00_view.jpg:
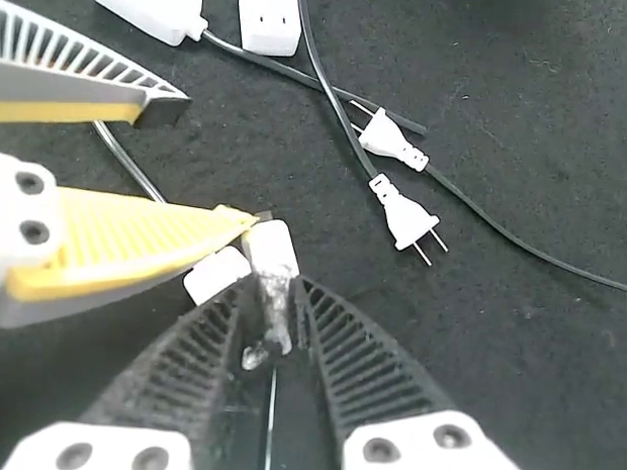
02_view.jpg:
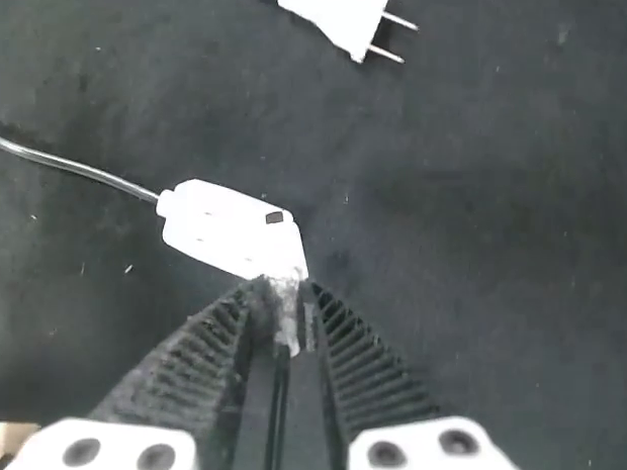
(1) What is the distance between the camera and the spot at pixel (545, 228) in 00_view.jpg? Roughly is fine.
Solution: Roughly 0.26 m.
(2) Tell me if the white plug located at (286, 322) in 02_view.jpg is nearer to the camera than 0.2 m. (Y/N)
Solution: Y
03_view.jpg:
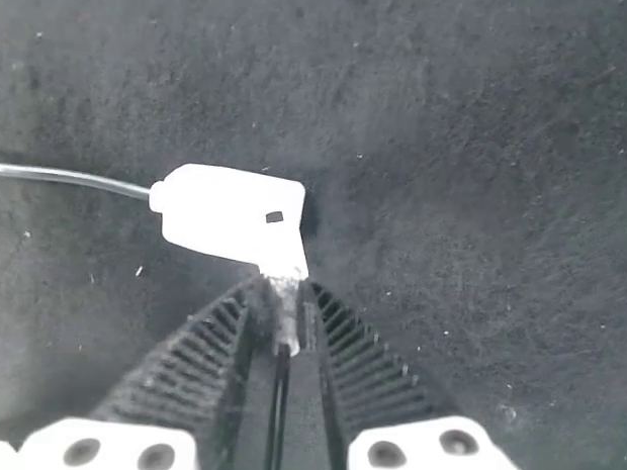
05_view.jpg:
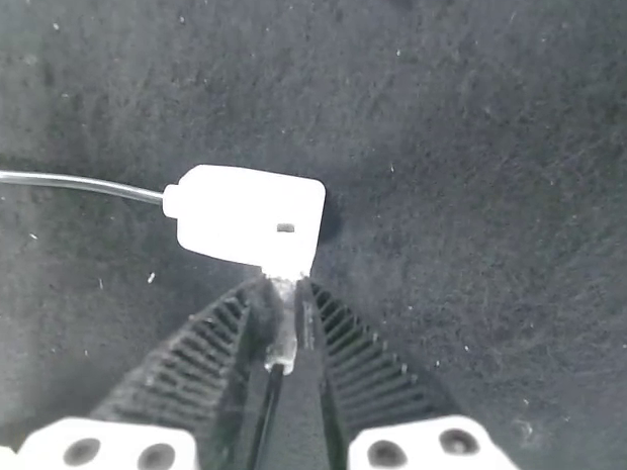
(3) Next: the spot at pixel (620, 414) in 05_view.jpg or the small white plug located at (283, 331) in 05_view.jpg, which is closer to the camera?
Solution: The closer one is the small white plug located at (283, 331) in 05_view.jpg.
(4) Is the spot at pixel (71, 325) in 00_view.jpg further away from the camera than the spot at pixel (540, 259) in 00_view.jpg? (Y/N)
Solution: N
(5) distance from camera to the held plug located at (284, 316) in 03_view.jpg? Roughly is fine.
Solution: Its depth is about 0.13 m.
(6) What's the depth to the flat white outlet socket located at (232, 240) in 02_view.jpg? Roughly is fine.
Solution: Close to 0.18 m.
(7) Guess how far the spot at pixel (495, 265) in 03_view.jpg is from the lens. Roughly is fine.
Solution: It's roughly 0.18 m from the lens.
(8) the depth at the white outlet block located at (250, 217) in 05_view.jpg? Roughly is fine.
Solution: I'd say 0.15 m.
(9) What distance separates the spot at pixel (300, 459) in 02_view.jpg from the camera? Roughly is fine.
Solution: 0.23 m or so.
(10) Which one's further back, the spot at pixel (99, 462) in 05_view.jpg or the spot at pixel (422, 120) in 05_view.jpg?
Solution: That's the spot at pixel (422, 120) in 05_view.jpg.
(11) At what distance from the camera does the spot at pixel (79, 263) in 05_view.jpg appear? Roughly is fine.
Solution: Maybe 0.19 m.
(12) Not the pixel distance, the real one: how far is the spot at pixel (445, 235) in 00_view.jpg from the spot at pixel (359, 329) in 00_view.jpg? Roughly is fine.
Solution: Roughly 0.15 m.
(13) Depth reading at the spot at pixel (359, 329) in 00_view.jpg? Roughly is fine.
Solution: I'd say 0.11 m.
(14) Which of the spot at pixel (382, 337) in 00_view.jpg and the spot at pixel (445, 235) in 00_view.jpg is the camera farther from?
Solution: I think the spot at pixel (445, 235) in 00_view.jpg.
